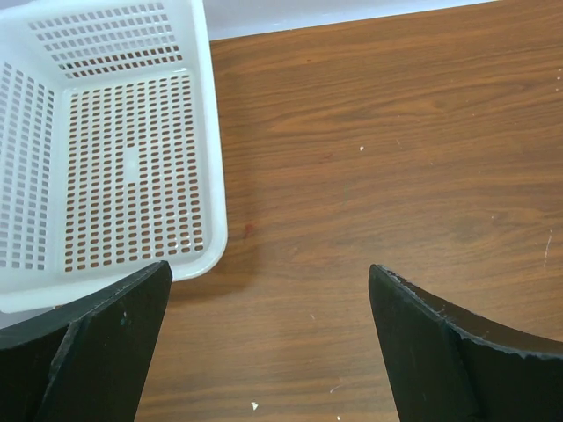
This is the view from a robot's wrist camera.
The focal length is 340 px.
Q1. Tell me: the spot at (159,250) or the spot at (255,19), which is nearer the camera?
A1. spot at (159,250)

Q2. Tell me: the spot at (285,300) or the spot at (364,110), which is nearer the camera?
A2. spot at (285,300)

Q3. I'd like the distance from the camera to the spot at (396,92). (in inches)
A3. 18.1

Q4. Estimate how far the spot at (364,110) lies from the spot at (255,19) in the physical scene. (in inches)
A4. 8.2

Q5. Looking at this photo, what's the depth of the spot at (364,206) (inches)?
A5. 16.3

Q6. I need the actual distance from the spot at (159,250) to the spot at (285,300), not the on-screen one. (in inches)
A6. 6.3

